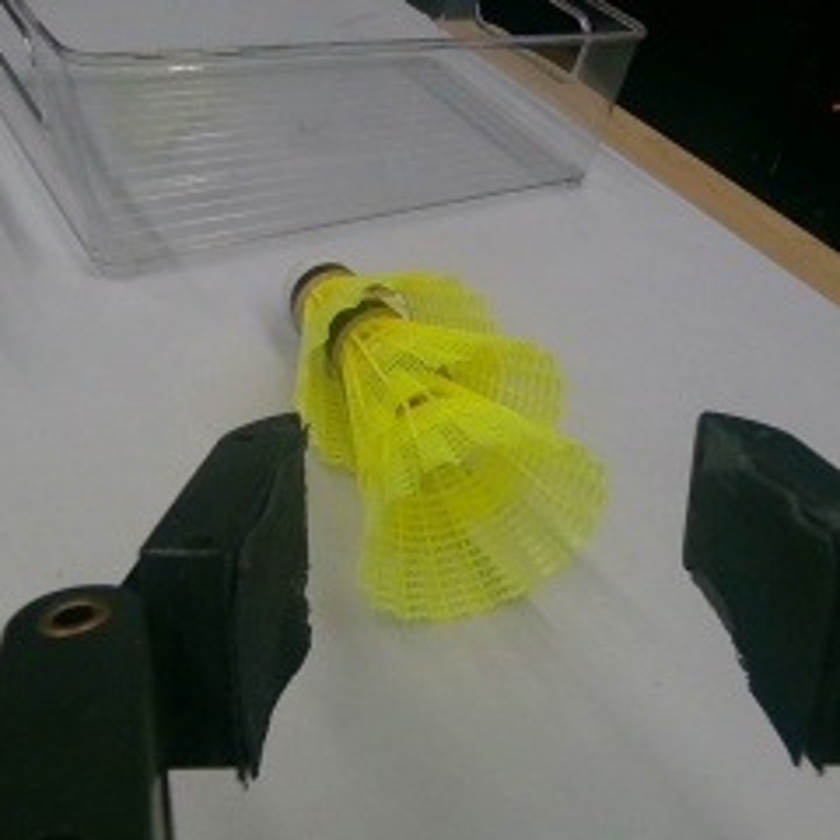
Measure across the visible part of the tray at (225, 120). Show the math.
Physical span ≈ 26.1 cm
Opposite edges: (15, 136), (596, 136)
Apparent span = 596 - 15 = 581 px
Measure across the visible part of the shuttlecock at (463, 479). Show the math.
Physical span ≈ 10.4 cm
Opposite edges: (394, 275), (505, 600)
Apparent span = √((505 - 394)² + (600 - 275)²) = 343 px
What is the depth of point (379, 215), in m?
0.34
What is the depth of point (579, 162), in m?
0.39
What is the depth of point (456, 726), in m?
0.18
